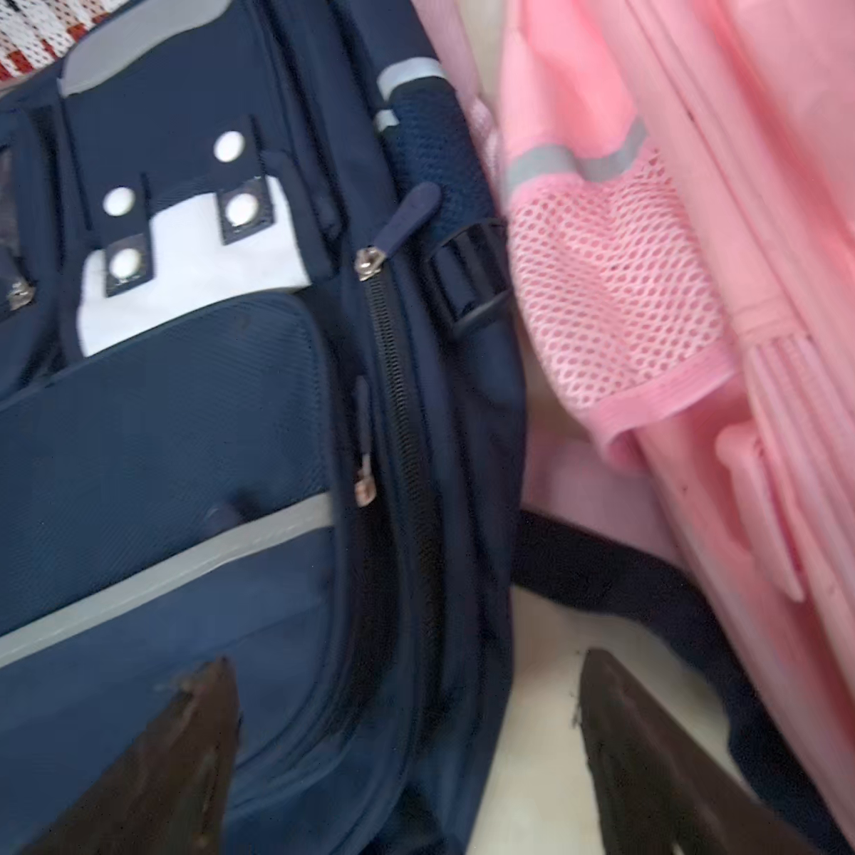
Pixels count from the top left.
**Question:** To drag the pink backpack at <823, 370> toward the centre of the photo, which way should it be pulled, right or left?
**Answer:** left

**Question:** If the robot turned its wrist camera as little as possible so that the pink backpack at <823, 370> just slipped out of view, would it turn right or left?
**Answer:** left

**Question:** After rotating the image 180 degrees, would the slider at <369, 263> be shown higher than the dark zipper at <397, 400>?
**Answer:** no

